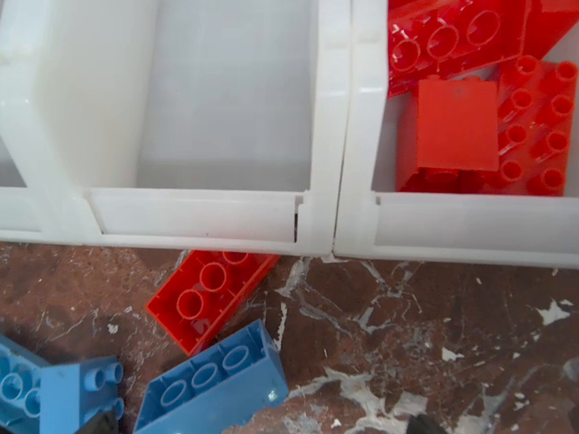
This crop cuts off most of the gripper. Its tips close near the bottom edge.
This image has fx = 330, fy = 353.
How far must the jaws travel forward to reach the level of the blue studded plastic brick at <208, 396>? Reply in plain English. Along the tool axis, the blue studded plastic brick at <208, 396> sits beyond the tool tip by 1.2 inches.
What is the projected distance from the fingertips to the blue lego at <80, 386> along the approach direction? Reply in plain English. The along-axis distance from the fingertips to the blue lego at <80, 386> works out to 1.7 inches.
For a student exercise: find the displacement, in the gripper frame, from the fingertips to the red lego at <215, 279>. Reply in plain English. To touch the red lego at <215, 279>, the robot must shift its gripper 0.7 inches to the left, 0.0 inches up and 2.8 inches forward.
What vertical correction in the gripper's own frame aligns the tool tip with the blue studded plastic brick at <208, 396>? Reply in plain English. In the end effector's frame, the vertical correction needed to align with the blue studded plastic brick at <208, 396> is 0.9 inches down.
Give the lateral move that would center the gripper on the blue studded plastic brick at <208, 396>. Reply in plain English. Relative to the jaws, the side-to-side position of the blue studded plastic brick at <208, 396> is 0.7 inches to the left.
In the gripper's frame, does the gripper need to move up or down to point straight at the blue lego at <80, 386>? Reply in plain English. For pointing at the blue lego at <80, 386>, the required vertical shift in the tool frame is down.
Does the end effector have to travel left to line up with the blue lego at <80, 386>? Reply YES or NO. YES
